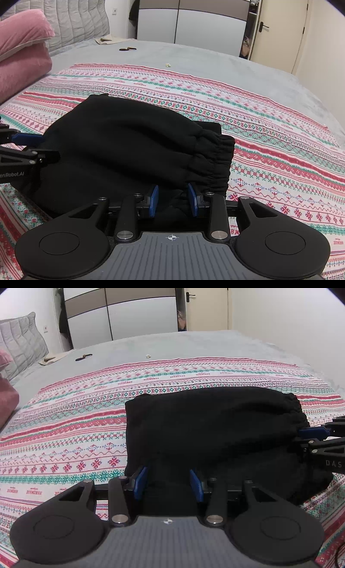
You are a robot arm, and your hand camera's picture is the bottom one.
From the lens, the grey bed sheet at (x=172, y=343) is about 70cm away.
The black pants at (x=211, y=425) is at a depth of 19cm.
In the real scene, the spot at pixel (x=59, y=319) and the grey bed sheet at (x=172, y=343) are separated by 197cm, point to point.
Seen from the camera, the spot at pixel (x=252, y=344) lies at a depth of 73cm.
The distance from the camera to the patterned blanket at (x=71, y=417) is 29cm.
Seen from the camera, the wardrobe at (x=120, y=316) lies at a depth of 151cm.
From the lens, the spot at pixel (x=59, y=319) is about 136cm away.
